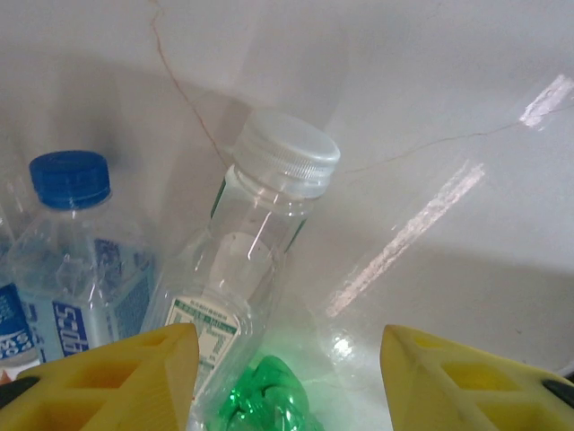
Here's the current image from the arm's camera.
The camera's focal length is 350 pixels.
Suppose the bottle seen at [81, 262] gets towed away from the white cap seen at [280, 150]. Which side of the bottle seen at [81, 262] is at the back, left or right?

right

If a finger tracing straight across the picture must touch the bottle seen at [81, 262] before the white cap seen at [280, 150], does it start from the left or right?

left

